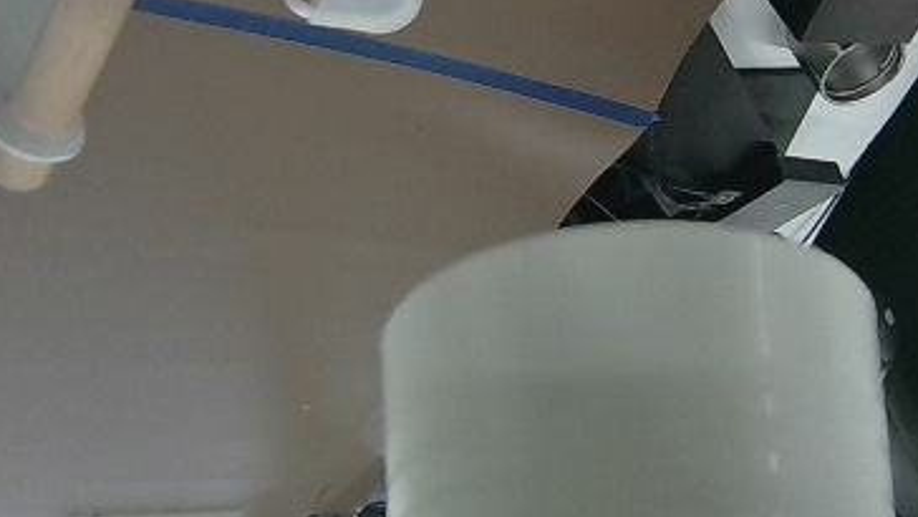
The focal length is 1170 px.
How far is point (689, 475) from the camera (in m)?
0.115
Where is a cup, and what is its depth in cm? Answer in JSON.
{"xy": [639, 435], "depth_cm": 11.6}
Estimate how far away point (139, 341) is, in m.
0.575
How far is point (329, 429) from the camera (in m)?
0.690
